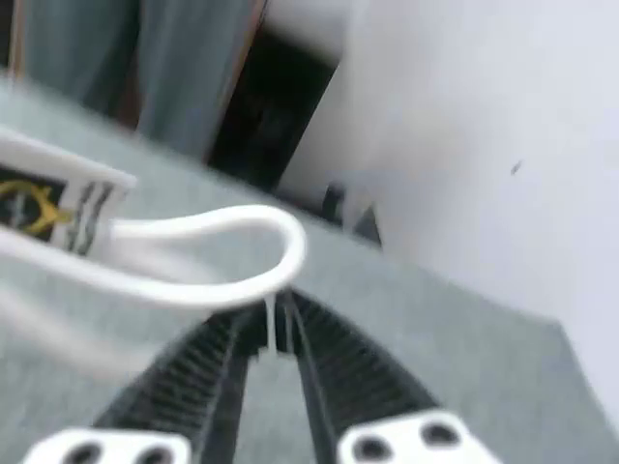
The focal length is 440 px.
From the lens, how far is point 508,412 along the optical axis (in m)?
0.41

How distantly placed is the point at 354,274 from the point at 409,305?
6.7cm

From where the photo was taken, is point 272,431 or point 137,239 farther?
point 272,431

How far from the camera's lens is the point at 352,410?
0.277 feet

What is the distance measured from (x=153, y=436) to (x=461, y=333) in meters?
0.45

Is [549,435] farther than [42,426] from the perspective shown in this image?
Yes

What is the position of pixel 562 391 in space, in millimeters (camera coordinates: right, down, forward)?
(277, 176, 471)

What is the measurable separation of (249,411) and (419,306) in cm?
23.7

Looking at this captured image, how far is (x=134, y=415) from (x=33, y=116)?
1.444ft

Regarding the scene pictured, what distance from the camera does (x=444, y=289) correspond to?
0.52 metres

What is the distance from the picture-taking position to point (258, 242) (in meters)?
0.43

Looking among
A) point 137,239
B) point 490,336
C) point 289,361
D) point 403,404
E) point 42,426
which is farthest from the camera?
point 490,336

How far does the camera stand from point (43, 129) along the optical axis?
420 mm

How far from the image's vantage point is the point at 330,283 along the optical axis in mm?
435

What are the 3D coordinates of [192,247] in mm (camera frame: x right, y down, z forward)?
(-99, 19, 391)

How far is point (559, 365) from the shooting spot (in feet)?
1.65

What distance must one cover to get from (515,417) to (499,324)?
0.407 feet

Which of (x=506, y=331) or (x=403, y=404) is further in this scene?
(x=506, y=331)

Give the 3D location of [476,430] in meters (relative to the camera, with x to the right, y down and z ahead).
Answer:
(0.147, 0.175, 0.377)

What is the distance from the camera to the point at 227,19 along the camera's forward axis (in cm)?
78.7

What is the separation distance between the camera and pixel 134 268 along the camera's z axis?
0.407 feet

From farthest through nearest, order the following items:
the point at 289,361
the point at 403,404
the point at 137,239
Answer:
1. the point at 289,361
2. the point at 137,239
3. the point at 403,404

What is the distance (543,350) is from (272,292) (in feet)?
1.64
